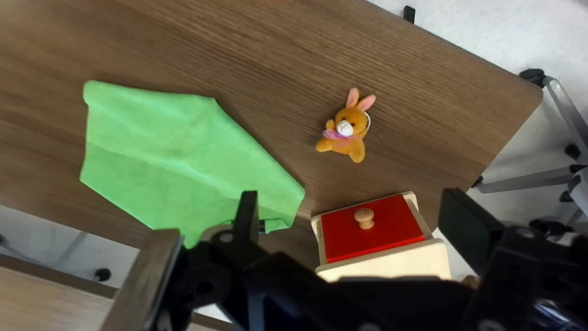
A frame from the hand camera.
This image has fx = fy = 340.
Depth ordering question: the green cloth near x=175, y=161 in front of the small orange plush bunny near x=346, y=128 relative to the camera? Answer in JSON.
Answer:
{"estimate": false}
